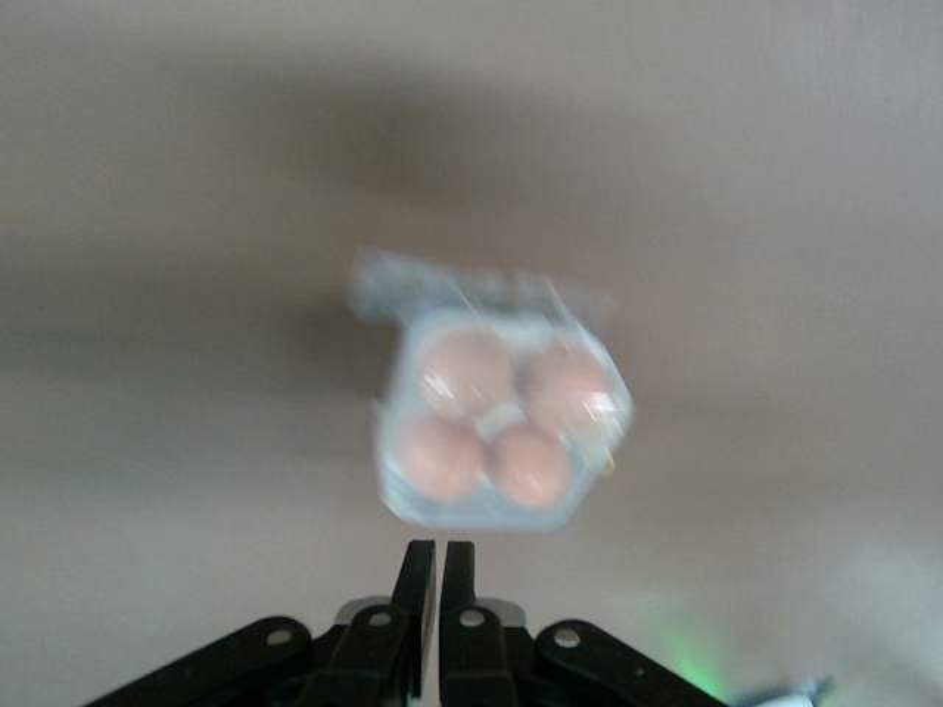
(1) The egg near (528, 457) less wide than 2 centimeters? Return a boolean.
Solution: false
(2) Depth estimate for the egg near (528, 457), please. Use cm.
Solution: 29 centimeters
